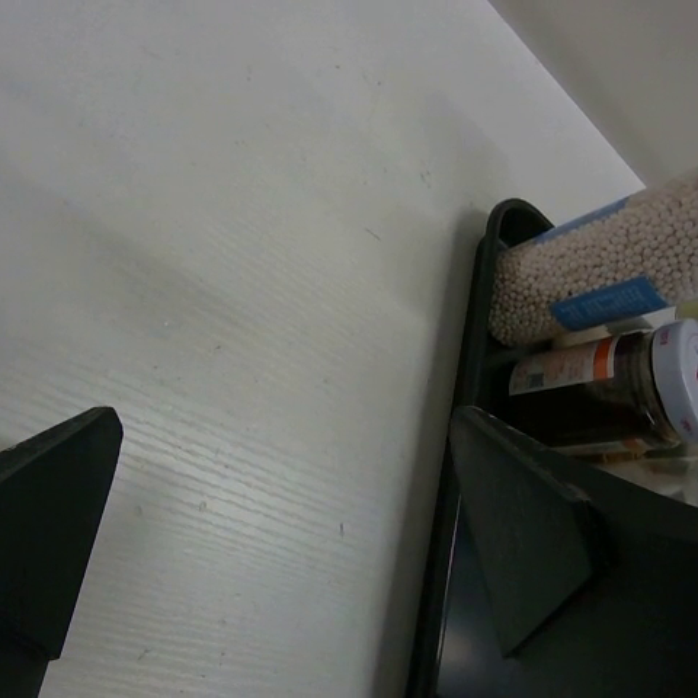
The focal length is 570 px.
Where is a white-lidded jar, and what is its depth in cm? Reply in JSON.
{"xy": [691, 239], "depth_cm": 24.7}
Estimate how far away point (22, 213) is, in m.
0.192
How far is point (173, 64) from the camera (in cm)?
24.4
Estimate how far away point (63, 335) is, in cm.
19.2
